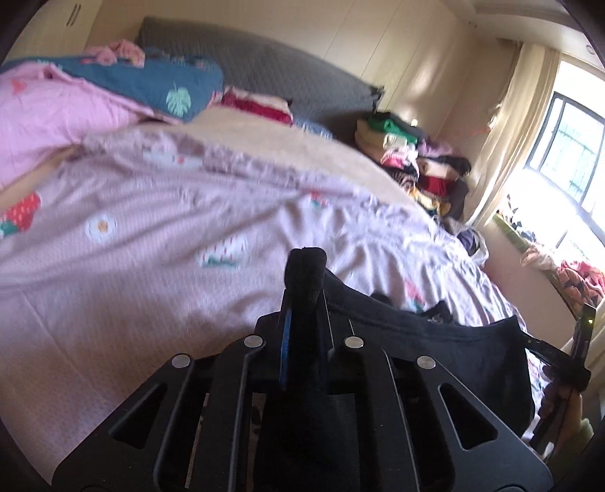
**The surface at (168,64) is how far from the camera?**
509 millimetres

**The surface at (289,69) is how far from the camera?**
1424 millimetres

**The surface at (489,293) is how far from the camera?**
493 millimetres

**The surface at (132,232) is how far from the camera?**
193 millimetres

**The surface at (239,365) is how far from the camera?**
63 millimetres

**The surface at (444,228) is how far from the camera?**
1499 millimetres

**the depth at the surface at (288,41)?**
1416 millimetres

